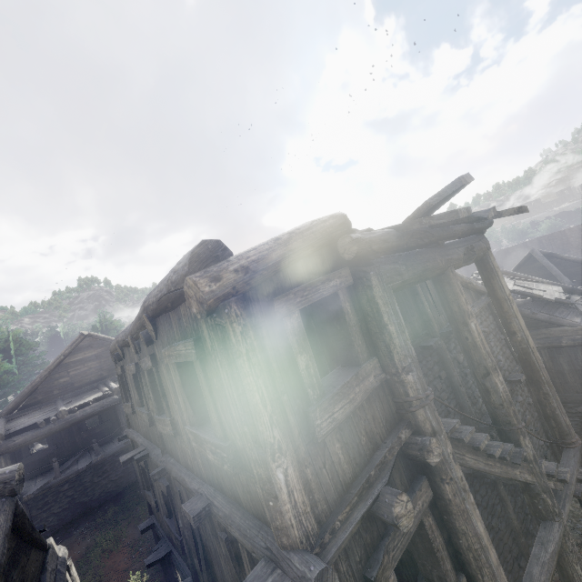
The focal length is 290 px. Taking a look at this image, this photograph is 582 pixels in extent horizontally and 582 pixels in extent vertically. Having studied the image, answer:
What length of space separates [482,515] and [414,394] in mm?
6571

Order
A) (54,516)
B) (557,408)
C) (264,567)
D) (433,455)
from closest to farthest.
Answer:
(264,567) → (433,455) → (557,408) → (54,516)

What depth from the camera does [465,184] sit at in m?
3.84

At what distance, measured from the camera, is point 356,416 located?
3.41 meters

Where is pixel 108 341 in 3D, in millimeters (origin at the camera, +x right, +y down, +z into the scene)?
(-11053, 3060, 17641)

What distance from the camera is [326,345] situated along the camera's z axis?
6.05 metres

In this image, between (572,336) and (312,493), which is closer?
(312,493)

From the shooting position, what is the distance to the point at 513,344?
676 cm

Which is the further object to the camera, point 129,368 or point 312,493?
point 129,368

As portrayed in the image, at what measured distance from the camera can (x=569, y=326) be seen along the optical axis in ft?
40.7

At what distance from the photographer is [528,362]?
6.61 meters

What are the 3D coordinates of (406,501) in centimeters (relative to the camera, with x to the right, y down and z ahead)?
(116, 210, 290)

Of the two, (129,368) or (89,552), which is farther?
(89,552)

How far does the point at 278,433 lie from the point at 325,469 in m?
0.73

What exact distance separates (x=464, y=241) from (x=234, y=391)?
18.5 ft

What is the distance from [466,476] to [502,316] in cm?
406

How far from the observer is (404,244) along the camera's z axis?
169 inches

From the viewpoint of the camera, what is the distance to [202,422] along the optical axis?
3850mm

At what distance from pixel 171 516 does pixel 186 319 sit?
6592 millimetres

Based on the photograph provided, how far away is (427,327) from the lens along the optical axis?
331 inches

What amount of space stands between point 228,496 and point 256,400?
6.04 feet

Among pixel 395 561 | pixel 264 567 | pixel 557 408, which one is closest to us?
pixel 264 567

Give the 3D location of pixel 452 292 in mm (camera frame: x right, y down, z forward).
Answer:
(2927, 25, 5277)
